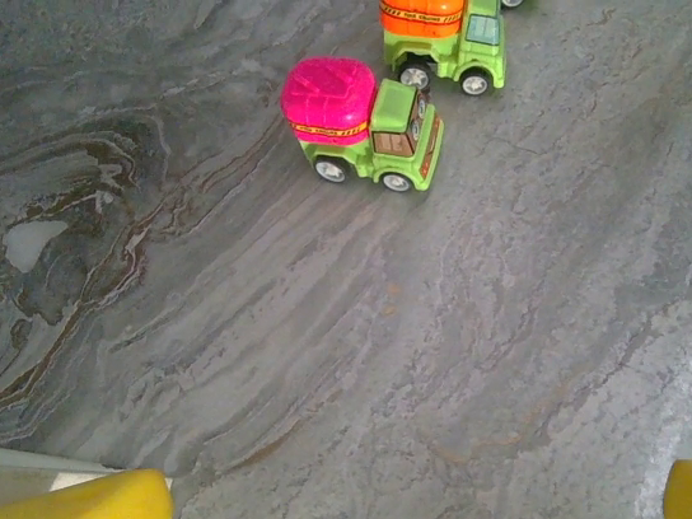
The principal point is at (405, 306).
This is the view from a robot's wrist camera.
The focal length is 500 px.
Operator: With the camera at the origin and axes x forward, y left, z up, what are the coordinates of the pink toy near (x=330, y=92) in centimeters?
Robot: (15.1, 2.3, 6.5)
